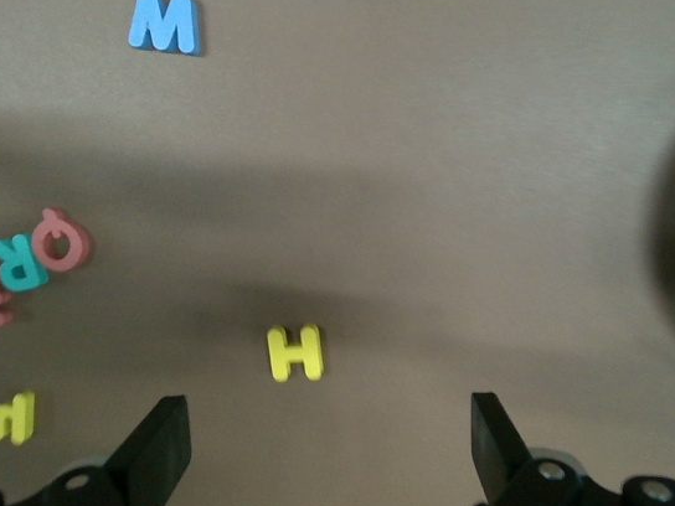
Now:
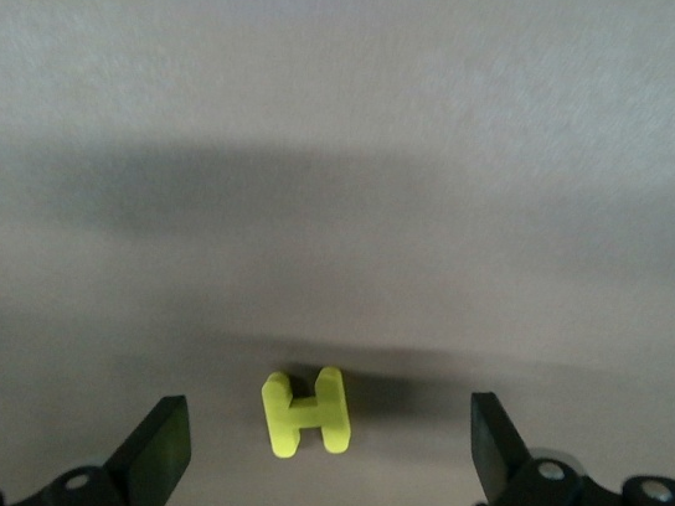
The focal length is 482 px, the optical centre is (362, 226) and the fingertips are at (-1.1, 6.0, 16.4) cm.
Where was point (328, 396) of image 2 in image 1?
[309, 342]
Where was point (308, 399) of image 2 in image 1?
[296, 344]
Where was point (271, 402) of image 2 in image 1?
[272, 343]
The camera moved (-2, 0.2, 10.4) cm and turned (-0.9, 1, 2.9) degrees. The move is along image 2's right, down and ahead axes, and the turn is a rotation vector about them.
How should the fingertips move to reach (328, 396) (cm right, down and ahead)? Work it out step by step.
Same point in image 1: (309, 342)
Lens distortion: small
With the camera's turn undone = (309, 342) rotated by (0.9, -1, -2.9) degrees = (306, 337)
Disparity in y = 337 - 396 = -59 px
Pixels from centre = 337 - 226 = 111 px
Depth = (focal length * move down - pixels from centre * move ahead) / disparity = (482 * 0.2 - 111 * 10.4) / (-59) = (96.4 - 1154.4) / (-59) = -1058 / (-59) = 17.9 cm
Right of the camera = (x - centre x) * depth / focal length = (328 - 362) * 17.9 / 482 = -1.3 cm
Down from the camera = (y - centre y) * depth / focal length = (396 - 226) * 17.9 / 482 = 6.3 cm
From the fingertips = (right, down, depth) - fingertips = (-1.3, 6.3, 17.9) - (-1.1, 6.0, 16.4) = (-0.2, 0.3, 1.5) cm
Between the fingers? maybe
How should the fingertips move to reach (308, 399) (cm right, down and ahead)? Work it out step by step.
Same point in image 1: (296, 344)
Lens distortion: small
With the camera's turn undone = (296, 344) rotated by (0.9, -1, -2.9) degrees = (294, 340)
Disparity in y = 340 - 399 = -59 px
Pixels from centre = 340 - 226 = 114 px
Depth = (focal length * move down - pixels from centre * move ahead) / disparity = (482 * 0.2 - 114 * 10.4) / (-59) = (96.4 - 1185.6) / (-59) = -1089.2 / (-59) = 18.5 cm
Right of the camera = (x - centre x) * depth / focal length = (308 - 362) * 18.5 / 482 = -2.1 cm
Down from the camera = (y - centre y) * depth / focal length = (399 - 226) * 18.5 / 482 = 6.6 cm
From the fingertips = (right, down, depth) - fingertips = (-2.1, 6.6, 18.5) - (-1.1, 6.0, 16.4) = (-1.0, 0.6, 2.1) cm
Between the fingers? no
